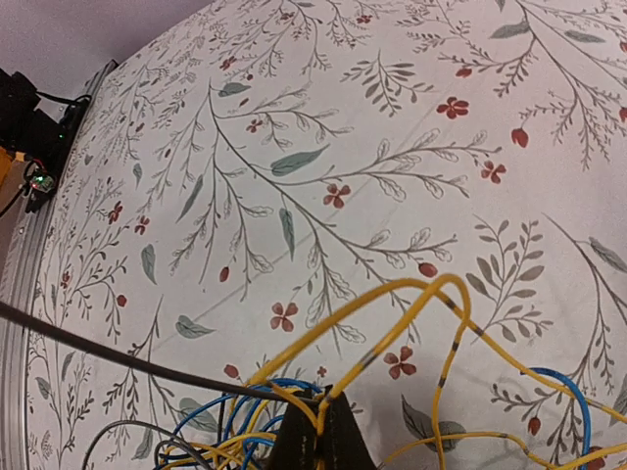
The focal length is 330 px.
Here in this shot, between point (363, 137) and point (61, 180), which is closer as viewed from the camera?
point (363, 137)

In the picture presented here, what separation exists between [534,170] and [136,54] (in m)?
0.541

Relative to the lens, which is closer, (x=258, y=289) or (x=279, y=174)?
(x=258, y=289)

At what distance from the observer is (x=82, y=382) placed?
0.565 ft

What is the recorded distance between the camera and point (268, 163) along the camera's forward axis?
0.618 feet

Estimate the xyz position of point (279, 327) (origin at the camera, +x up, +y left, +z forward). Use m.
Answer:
(-0.041, 0.015, 0.142)

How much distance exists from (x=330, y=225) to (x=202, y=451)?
0.385 feet

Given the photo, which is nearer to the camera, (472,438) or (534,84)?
(472,438)

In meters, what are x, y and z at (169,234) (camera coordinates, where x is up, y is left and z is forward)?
(-0.001, 0.090, 0.195)

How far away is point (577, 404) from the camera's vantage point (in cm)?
8.3

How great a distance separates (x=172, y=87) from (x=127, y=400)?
0.917 feet

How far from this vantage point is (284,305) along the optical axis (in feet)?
0.478

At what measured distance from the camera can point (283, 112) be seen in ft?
0.672

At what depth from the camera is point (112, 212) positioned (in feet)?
0.771

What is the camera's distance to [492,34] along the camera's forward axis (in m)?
0.173

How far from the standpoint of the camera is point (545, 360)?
0.315ft

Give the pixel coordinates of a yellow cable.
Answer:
[431, 294]

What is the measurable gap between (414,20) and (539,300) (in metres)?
0.209
